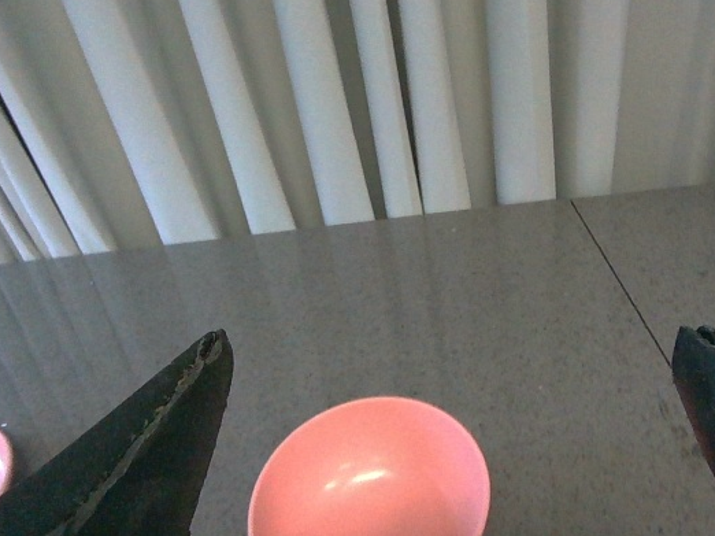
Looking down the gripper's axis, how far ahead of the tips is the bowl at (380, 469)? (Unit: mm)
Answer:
Approx. 156mm
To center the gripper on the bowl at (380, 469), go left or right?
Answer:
Left
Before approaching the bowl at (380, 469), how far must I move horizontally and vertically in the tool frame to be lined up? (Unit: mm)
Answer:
Left: 16mm / down: 259mm
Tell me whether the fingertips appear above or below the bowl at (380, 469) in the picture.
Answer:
Above
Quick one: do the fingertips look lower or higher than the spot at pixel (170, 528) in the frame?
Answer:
Higher
